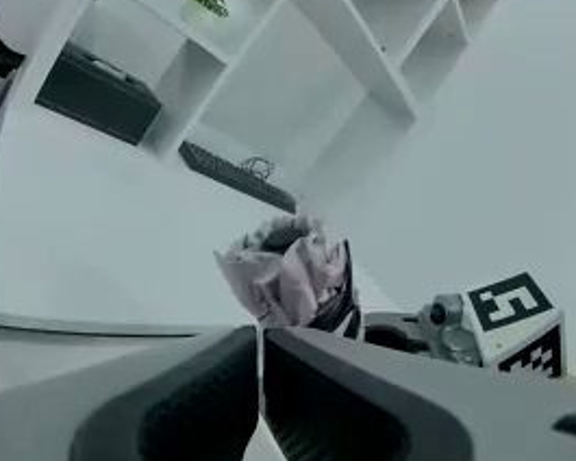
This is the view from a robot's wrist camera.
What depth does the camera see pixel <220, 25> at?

~50 cm

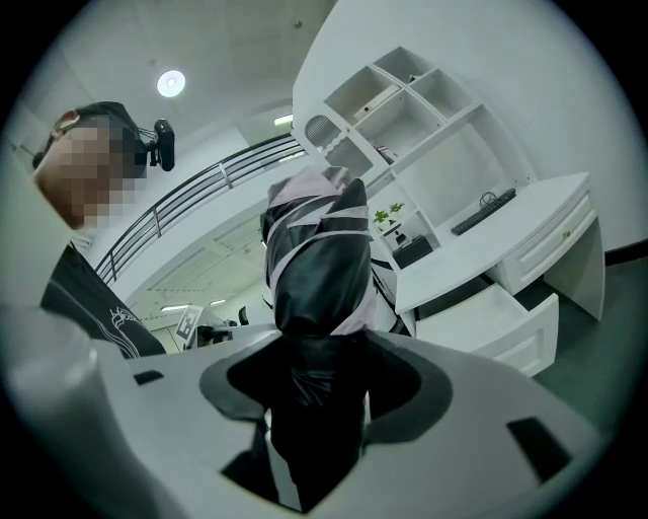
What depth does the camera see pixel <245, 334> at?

~18 cm

